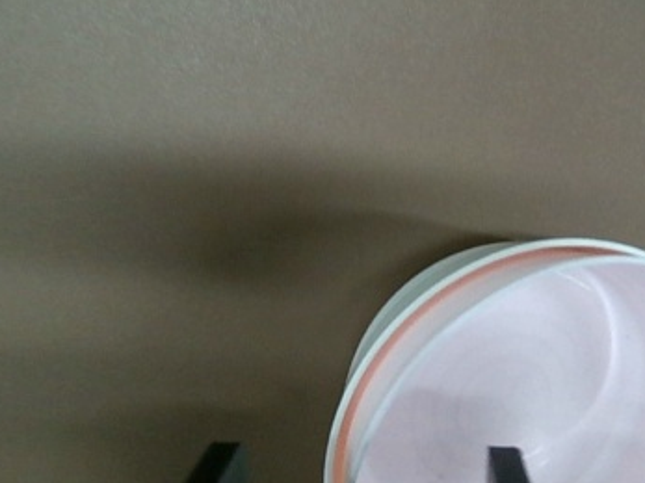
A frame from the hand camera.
Estimate depth: the pink bowl at (569, 424). Answer "not visible" if you can't see it.
22.0cm
